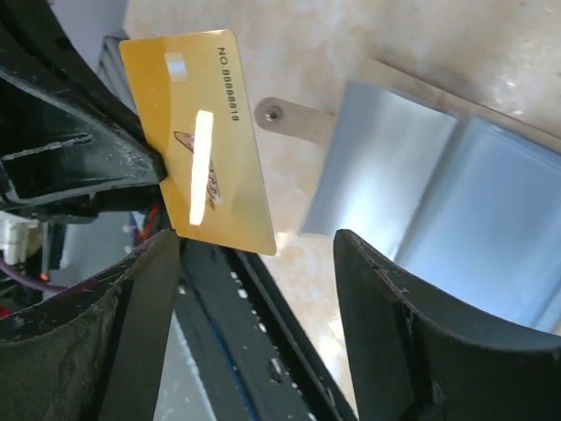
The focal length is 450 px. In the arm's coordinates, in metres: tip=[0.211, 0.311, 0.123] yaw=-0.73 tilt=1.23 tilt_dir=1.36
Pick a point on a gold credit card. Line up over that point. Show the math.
Gold credit card: at (185, 72)
Spot straight below the gripper: (433, 232)
Offset right in the image ≈ -0.015 m
Offset up in the image ≈ 0.057 m
Image right, in the arm's axes = (cos(yaw), sin(yaw)) = (cos(-0.73), sin(-0.73)) = (0.745, -0.667)
Image up, in the arm's axes = (-sin(yaw), cos(yaw)) = (0.667, 0.745)
Move = offset right * image right + offset up * image up = -0.015 * (0.745, -0.667) + 0.057 * (0.667, 0.745) = (0.027, 0.052) m
Target = tip + move = (0.211, 0.311) + (0.027, 0.052) = (0.238, 0.363) m
Distance to move = sqrt(0.027^2 + 0.052^2) = 0.059 m
Lined up to begin with (within 0.02 m)? 0.059 >= 0.02, so no
